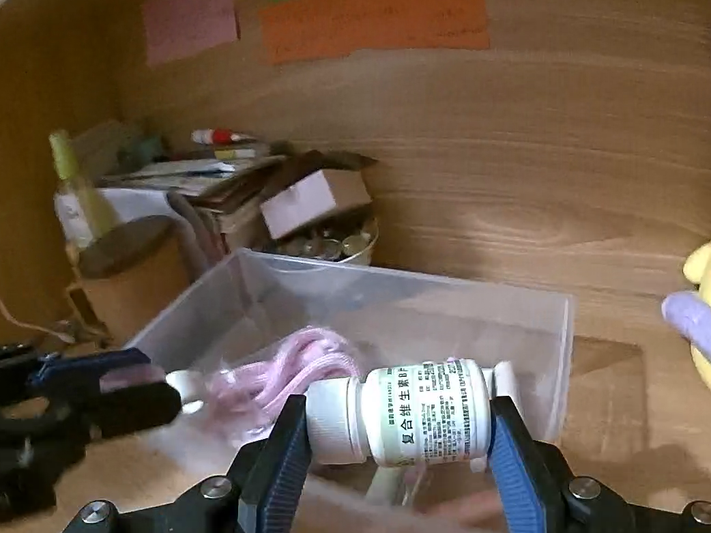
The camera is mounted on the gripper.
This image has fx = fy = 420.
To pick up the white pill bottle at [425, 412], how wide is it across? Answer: That'd be about 2.8 centimetres.
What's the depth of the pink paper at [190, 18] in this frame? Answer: About 33.7 centimetres from the camera.
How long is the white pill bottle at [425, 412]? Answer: Maybe 4.9 centimetres.
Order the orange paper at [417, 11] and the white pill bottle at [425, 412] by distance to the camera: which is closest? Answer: The closer one is the white pill bottle.
